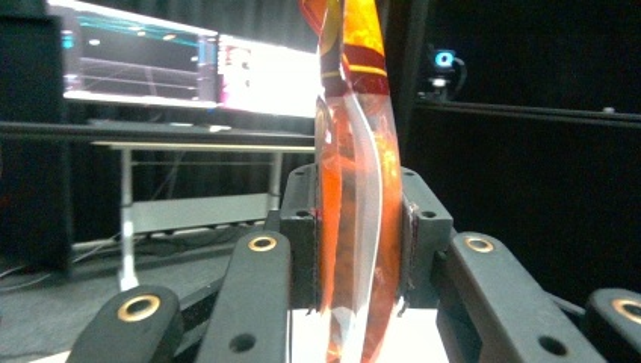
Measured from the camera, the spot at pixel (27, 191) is 1.31 m away.
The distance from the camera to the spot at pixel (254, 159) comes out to 2.04 m.
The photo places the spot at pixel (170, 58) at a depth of 1.41 m.
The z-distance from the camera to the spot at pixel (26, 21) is 1.16 m.
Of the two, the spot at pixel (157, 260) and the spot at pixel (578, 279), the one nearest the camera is the spot at pixel (578, 279).
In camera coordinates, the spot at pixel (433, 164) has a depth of 1.50 m.
